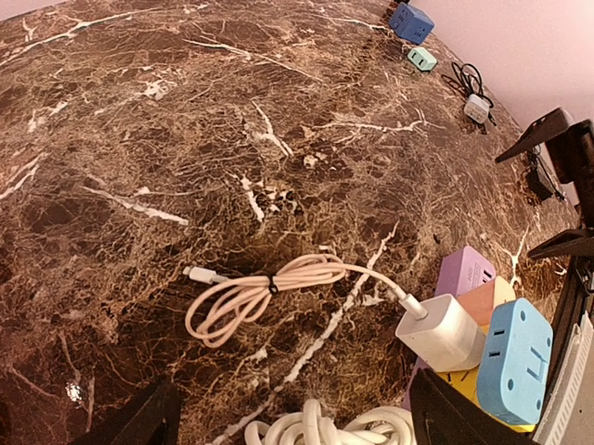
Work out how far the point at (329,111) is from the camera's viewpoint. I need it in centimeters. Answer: 32.4
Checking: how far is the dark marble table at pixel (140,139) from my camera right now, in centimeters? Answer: 23.1
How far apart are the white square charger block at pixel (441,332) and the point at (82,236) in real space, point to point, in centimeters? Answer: 23.0
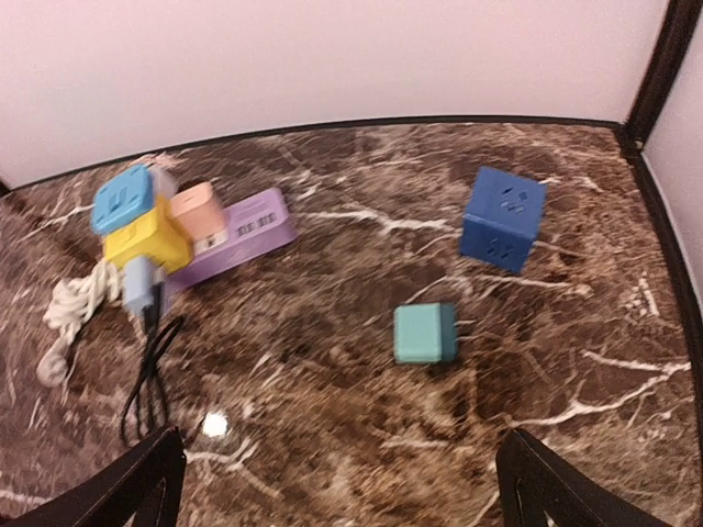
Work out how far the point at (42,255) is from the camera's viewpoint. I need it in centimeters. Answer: 44.8
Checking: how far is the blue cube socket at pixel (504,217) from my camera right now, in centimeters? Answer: 26.6
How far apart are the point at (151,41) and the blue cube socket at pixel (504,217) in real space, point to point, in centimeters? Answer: 43.6
